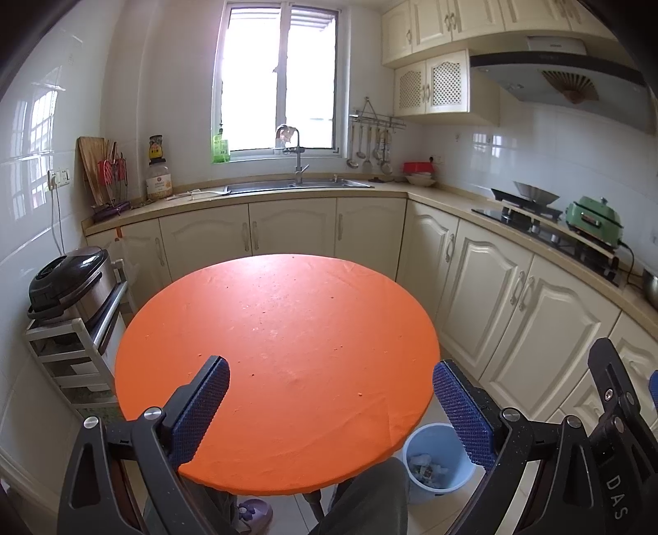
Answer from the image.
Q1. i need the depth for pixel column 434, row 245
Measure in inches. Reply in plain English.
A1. Pixel column 434, row 245 has a depth from the camera of 48.8 inches.

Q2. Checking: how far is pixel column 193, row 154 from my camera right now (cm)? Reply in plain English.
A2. The z-distance from the camera to pixel column 193, row 154 is 134.4 centimeters.

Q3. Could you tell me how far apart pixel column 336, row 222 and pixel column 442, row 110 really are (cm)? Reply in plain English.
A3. Straight-line distance, pixel column 336, row 222 to pixel column 442, row 110: 103.6 centimeters.

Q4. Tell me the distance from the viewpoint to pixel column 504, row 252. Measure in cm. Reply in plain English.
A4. Looking through the camera, pixel column 504, row 252 is about 83.6 centimeters away.

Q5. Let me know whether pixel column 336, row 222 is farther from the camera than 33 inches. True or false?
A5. true

